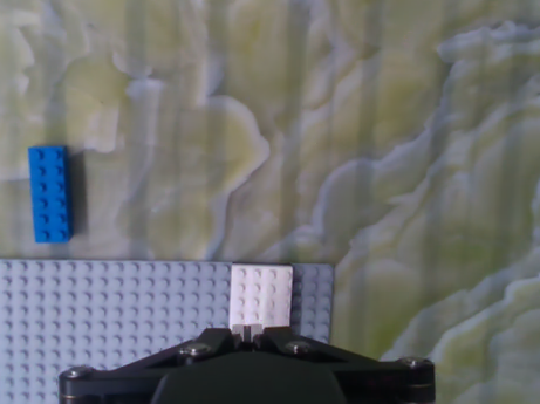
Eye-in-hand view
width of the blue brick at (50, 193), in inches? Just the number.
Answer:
0.7
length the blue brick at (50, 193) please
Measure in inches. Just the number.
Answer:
1.9
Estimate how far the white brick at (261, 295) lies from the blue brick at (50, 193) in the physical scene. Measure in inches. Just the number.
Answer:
4.6
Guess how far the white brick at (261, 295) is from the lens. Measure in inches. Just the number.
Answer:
11.0
